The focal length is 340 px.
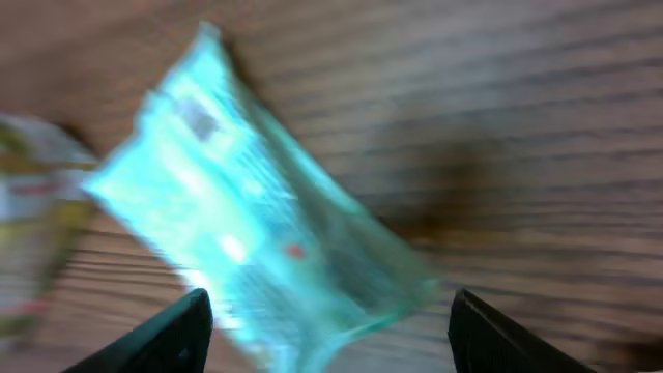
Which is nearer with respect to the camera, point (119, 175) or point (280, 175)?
point (280, 175)

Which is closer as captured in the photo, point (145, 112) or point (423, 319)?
point (423, 319)

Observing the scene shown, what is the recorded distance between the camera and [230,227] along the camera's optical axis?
14.1 centimetres

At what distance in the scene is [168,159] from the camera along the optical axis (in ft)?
0.47

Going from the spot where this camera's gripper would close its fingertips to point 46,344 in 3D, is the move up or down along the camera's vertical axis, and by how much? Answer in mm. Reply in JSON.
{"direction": "down", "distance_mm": 54}

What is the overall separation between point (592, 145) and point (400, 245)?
0.236 feet

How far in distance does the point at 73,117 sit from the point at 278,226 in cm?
11.9

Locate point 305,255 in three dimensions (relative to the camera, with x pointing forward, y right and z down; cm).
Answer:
(13.6, -0.9, 2.8)

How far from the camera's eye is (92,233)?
0.552 feet

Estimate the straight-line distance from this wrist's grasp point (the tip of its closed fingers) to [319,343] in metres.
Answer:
0.06

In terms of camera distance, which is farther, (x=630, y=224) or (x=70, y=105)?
(x=70, y=105)

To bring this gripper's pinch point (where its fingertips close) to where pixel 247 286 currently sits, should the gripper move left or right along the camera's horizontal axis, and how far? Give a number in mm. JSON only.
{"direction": "left", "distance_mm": 35}

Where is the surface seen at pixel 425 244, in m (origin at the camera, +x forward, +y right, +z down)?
(0.127, 0.037, 0.022)

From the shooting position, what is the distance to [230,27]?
0.450 feet

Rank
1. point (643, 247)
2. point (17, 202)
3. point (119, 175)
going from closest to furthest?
point (643, 247) → point (17, 202) → point (119, 175)

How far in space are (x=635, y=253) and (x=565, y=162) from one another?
37mm

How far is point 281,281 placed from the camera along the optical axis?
0.461 feet

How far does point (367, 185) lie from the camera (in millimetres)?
130

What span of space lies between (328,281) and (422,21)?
104 millimetres

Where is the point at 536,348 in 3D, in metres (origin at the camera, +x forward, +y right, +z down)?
(0.062, 0.038, 0.030)

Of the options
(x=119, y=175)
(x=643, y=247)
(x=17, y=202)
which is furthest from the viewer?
(x=119, y=175)

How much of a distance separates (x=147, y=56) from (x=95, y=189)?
0.07 m

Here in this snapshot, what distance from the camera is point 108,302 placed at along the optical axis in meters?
0.17

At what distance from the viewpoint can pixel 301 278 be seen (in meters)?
0.14

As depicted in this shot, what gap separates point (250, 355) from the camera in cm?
15.2

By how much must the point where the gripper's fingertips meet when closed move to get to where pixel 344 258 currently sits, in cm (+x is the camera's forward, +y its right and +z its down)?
(3.9, 0.7, -0.6)

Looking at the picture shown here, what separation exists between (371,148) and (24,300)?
0.623 feet
